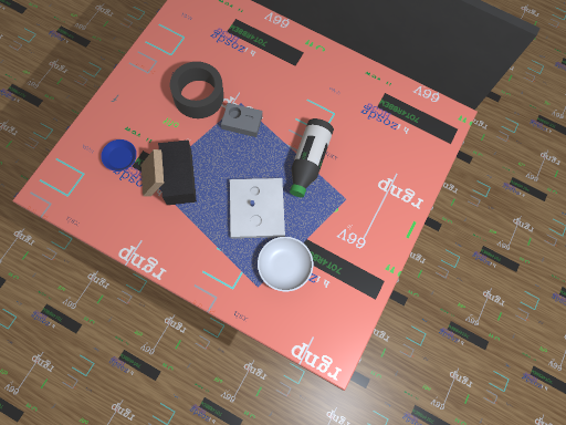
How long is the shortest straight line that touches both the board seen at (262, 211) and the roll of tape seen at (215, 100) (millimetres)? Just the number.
153
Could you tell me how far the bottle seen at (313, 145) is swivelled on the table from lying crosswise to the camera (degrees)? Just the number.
71
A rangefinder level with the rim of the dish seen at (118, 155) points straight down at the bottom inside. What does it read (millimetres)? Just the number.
11
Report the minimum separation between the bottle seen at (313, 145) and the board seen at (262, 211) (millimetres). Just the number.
16
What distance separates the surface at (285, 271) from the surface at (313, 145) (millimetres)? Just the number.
251
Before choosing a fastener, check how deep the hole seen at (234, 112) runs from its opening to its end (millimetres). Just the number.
15
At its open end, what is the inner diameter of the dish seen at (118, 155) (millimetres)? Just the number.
66
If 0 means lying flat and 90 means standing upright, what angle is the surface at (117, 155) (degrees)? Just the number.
1
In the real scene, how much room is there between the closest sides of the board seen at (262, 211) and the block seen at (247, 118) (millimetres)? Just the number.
97
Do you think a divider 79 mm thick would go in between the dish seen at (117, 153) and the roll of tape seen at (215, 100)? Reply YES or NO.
YES
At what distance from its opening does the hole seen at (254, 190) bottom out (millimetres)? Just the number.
6
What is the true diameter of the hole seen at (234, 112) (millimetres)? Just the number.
26
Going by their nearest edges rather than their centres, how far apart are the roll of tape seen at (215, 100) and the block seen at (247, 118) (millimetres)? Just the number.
15
